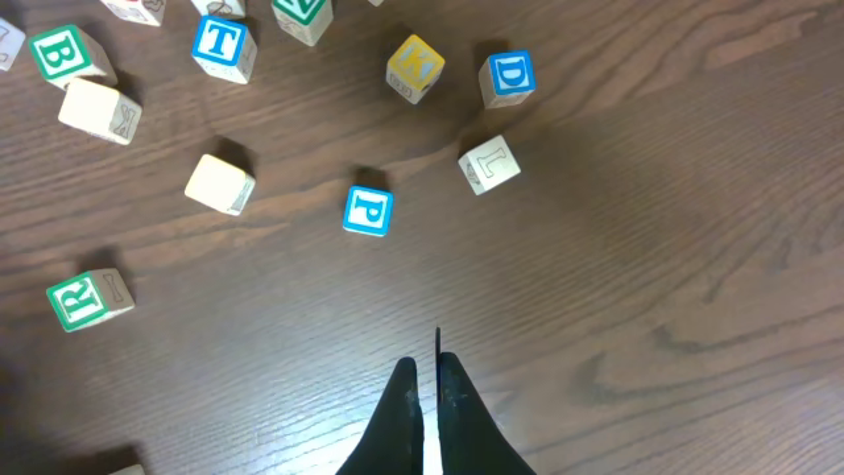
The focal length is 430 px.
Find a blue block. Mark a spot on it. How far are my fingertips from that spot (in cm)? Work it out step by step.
Where the fingertips would meet: at (417, 392), depth ≈ 9.5 cm
Blue block: at (367, 217), depth ≈ 29.2 cm
Ahead = object depth - fingertip depth = 29.2 - 9.5 = 19.7 cm
Right of the fingertips ≈ -3.5 cm
Down from the fingertips ≈ -4.7 cm
Straight-line distance = √(ahead² + right² + down²) = √(19.7² + (-3.5)² + (-4.7)²) = 20.6 cm
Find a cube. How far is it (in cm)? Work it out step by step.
Pixel: (89, 298)
Edges: (79, 274), (101, 321)
Size in the image = √((101 - 79)² + (321 - 274)²) = 52 px
True size ≈ 3.2 cm
Depth = focal length × true size / size in the image = 430 × 3.2 / 52 = 26.5 cm
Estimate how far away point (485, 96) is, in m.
0.331
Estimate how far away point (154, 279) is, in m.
0.302
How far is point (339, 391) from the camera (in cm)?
31.5
